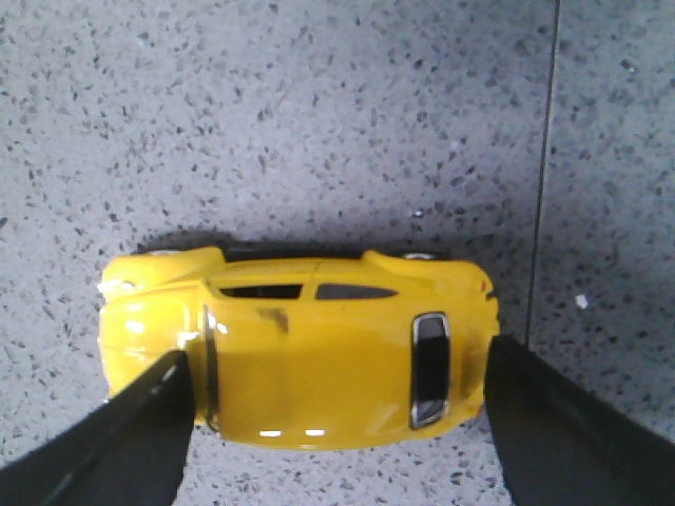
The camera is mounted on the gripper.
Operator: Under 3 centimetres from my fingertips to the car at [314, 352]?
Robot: yes
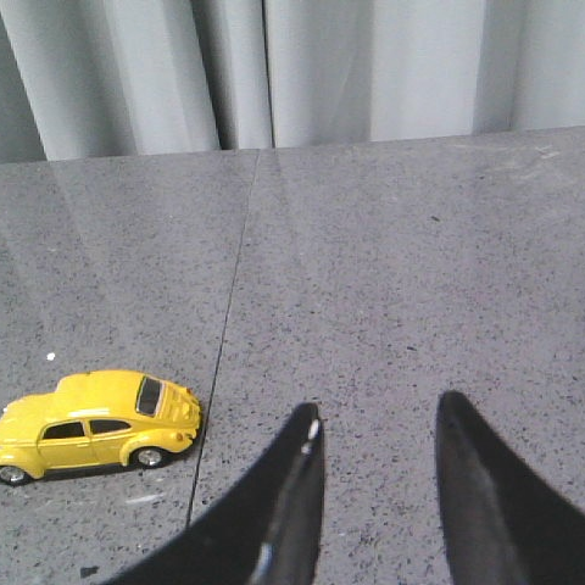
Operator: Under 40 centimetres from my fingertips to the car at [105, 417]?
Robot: yes
